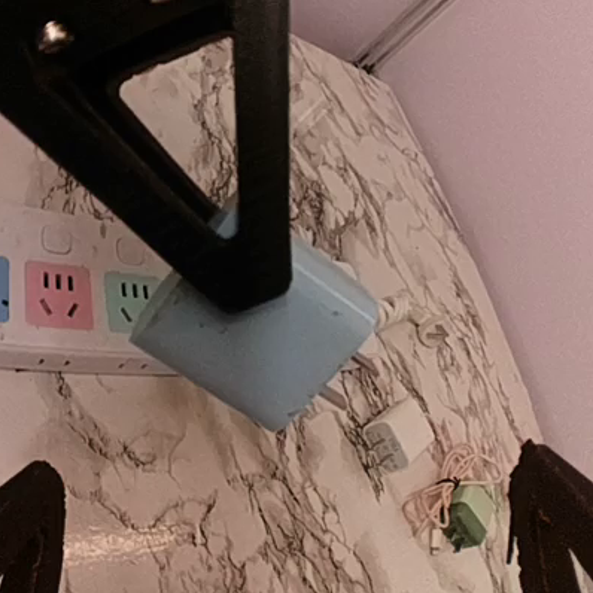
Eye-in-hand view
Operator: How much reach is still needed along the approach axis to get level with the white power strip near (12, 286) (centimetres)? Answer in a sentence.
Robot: The remaining forward travel before the fingers are even with the white power strip near (12, 286) is 12.1 centimetres.
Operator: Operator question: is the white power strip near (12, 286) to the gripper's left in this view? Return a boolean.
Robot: true
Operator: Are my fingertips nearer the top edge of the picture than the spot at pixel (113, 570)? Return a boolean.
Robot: True.
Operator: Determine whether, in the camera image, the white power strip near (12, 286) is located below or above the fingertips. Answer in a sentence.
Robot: The white power strip near (12, 286) appears above the fingertips in the camera image.
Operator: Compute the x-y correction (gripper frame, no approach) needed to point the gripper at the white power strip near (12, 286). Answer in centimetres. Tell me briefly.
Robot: Move 12.1 centimetres to the left and 2.7 centimetres down.
